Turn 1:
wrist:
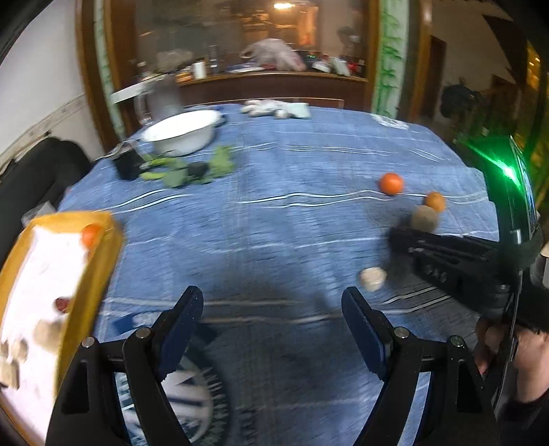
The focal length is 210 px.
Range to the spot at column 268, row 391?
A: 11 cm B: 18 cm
A
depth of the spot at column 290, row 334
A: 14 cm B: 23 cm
A
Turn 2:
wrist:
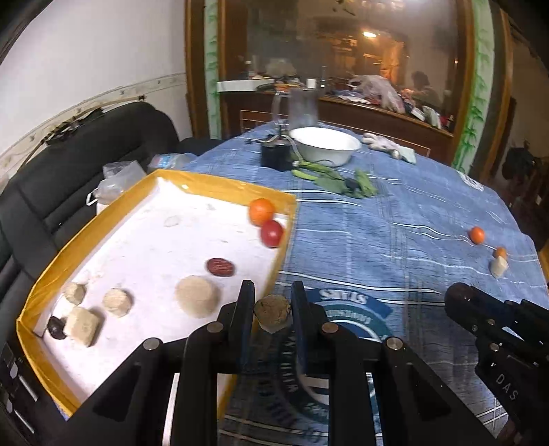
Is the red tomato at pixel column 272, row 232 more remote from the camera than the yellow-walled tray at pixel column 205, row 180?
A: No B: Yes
A
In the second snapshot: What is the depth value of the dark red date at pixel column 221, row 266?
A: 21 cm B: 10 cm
A
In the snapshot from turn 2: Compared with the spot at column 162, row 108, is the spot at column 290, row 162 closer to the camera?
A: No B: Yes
B
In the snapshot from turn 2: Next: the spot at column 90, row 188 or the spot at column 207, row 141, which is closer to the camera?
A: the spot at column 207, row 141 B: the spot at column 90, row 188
B
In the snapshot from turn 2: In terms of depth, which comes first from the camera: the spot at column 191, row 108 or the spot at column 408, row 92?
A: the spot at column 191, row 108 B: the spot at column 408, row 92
B
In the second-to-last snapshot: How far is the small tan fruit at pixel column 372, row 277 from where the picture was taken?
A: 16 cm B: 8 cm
A
